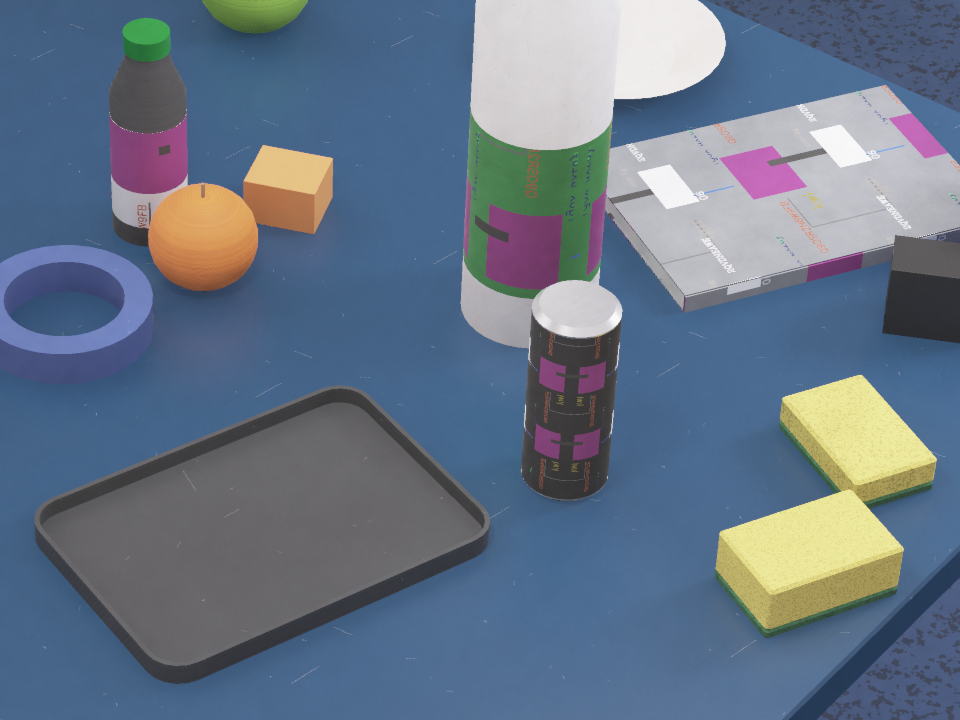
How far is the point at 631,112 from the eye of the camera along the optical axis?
242.1 centimetres

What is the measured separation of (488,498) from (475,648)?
13.1cm

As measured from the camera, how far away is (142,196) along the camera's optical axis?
2253 mm

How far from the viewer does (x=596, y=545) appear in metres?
2.07

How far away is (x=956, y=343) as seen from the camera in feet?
7.34

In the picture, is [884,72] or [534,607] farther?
[884,72]

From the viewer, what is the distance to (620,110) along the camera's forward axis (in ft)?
7.95

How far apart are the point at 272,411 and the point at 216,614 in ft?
0.56

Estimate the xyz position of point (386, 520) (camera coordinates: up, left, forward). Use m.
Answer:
(-0.096, 0.056, 2.076)

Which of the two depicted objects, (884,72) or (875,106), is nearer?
(875,106)

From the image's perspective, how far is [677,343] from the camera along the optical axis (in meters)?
2.22

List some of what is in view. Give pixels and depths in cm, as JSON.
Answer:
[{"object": "sponge", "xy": [857, 442], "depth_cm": 211.6}]

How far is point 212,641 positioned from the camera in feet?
6.53

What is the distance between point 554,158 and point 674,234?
19.4cm

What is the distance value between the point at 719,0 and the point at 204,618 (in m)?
1.76

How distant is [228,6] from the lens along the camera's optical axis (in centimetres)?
243.6

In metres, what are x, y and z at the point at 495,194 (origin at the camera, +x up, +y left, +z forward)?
(0.102, -0.010, 2.148)

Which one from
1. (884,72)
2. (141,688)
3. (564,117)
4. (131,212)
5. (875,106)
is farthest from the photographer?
(884,72)
